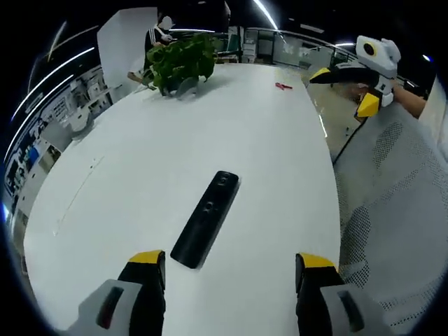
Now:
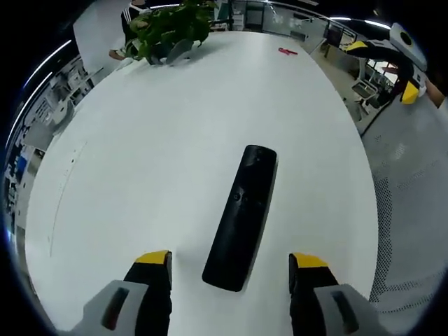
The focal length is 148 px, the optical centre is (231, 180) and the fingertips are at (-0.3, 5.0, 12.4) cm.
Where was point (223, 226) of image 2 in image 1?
[192, 224]
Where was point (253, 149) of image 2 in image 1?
[220, 174]
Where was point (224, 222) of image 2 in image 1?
[193, 222]
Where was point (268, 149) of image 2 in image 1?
[232, 174]
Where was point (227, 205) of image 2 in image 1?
[194, 212]
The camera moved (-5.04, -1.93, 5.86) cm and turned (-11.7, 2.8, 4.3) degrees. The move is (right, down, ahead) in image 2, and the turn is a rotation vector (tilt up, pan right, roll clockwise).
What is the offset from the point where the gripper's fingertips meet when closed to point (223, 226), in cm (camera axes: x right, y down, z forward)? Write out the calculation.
In image 1: (192, 224)
Lens distortion: too large to triangulate
Estimated depth ≈ 13.0 cm
Right of the camera ≈ -0.8 cm
Down from the camera ≈ 4.2 cm
Offset = (right, down, depth) − fingertips = (-0.8, 4.2, 13.0) − (-0.3, 5.0, 12.4) = (-0.5, -0.8, 0.6) cm
Would closing now pinch that exact spot? maybe
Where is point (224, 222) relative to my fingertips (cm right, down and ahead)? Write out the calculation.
In image 1: (193, 222)
Lens distortion: too large to triangulate
Estimated depth ≈ 13.2 cm
Right of the camera = (x − centre x) × depth ÷ focal length = (224 − 231) × 13.2 ÷ 148 = -0.6 cm
Down from the camera = (y − centre y) × depth ÷ focal length = (222 − 180) × 13.2 ÷ 148 = 3.7 cm
Offset = (right, down, depth) − fingertips = (-0.6, 3.7, 13.2) − (-0.3, 5.0, 12.4) = (-0.3, -1.3, 0.8) cm
Would closing now pinch that exact spot? maybe
